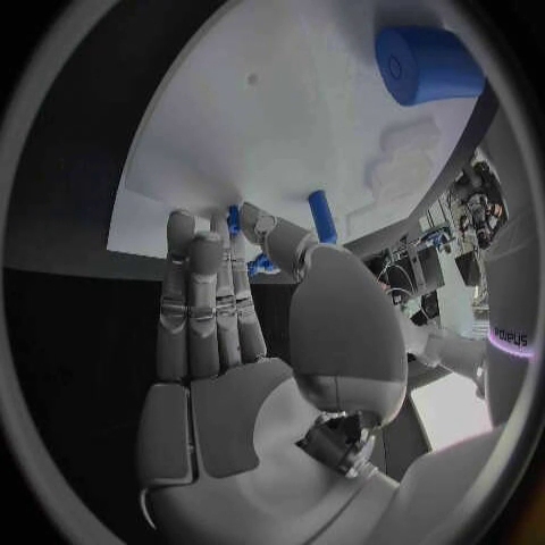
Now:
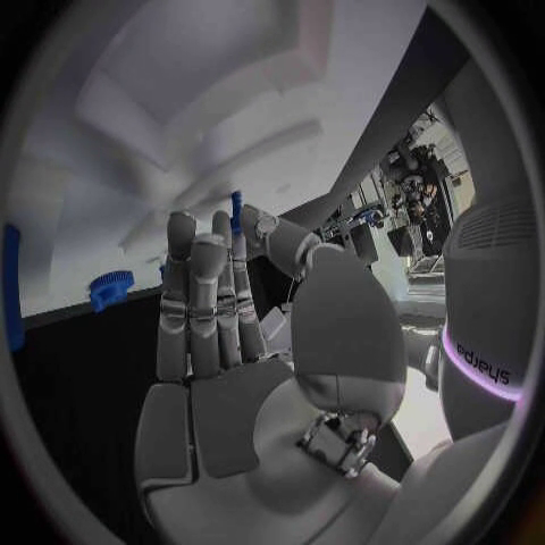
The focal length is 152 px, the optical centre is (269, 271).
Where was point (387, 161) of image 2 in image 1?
[453, 180]
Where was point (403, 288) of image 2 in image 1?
[469, 323]
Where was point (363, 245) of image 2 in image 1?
[430, 269]
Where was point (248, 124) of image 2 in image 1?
[390, 191]
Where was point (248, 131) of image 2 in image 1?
[388, 193]
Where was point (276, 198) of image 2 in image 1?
[381, 220]
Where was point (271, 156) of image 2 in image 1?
[391, 201]
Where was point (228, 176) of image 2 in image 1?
[373, 208]
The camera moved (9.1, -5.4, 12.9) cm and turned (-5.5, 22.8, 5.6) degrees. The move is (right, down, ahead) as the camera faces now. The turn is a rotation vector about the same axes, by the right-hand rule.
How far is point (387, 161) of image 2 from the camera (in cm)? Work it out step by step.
Same point in image 1: (453, 180)
Lens distortion: too large to triangulate
Estimated depth ≈ 153.4 cm
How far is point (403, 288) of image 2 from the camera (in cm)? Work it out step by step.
Same point in image 1: (469, 323)
Lens distortion: too large to triangulate
Estimated depth ≈ 263.5 cm
